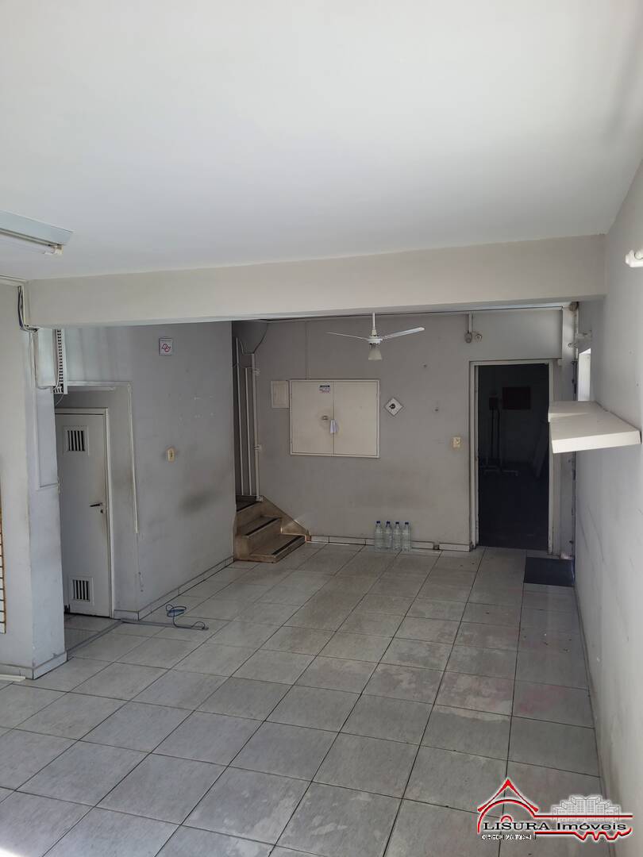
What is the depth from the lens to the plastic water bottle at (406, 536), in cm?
731.6
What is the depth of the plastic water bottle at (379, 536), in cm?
738.7
